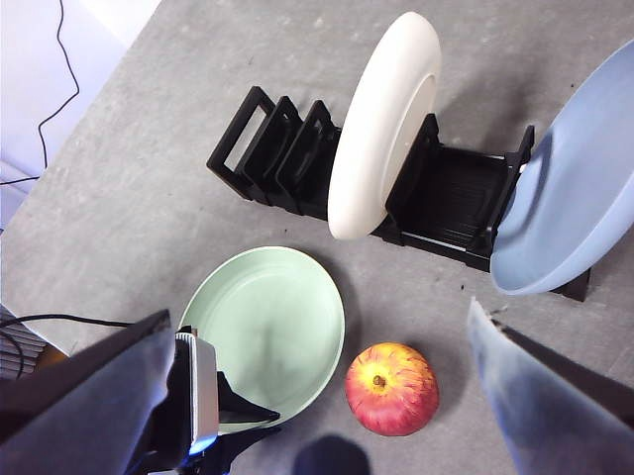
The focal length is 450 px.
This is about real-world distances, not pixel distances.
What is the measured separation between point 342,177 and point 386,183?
0.07 meters

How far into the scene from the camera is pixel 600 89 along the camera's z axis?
0.35 m

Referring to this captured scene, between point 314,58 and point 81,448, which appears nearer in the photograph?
point 81,448

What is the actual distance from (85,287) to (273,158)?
1.087ft

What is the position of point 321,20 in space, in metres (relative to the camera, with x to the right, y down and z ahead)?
(-0.005, -0.320, 0.664)

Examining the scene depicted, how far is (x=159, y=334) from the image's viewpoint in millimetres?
112

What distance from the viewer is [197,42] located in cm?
77.7

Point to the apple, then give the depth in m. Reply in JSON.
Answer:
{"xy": [391, 389], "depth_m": 0.346}

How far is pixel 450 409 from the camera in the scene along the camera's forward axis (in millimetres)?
378

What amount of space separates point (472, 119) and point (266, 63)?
336 millimetres

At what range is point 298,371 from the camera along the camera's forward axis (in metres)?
0.44

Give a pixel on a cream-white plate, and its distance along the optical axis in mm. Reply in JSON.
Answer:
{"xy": [381, 124], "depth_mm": 310}

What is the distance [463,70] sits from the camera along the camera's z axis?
0.52 metres

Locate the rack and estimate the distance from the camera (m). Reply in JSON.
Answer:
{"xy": [456, 203], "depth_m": 0.447}

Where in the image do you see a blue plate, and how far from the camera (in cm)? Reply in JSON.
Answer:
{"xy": [575, 178], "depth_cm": 35.7}

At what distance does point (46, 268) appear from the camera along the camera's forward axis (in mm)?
682

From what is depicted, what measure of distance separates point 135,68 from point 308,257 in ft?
1.92

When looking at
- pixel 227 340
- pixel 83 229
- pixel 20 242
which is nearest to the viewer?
pixel 227 340

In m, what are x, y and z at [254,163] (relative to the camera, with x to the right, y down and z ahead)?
(-0.082, -0.084, 0.514)

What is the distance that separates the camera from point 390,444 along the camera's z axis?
15.16 inches

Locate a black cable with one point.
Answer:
(77,91)

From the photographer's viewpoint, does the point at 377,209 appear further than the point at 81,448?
Yes

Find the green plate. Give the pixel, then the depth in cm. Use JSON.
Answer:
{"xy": [267, 322], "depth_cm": 47.9}
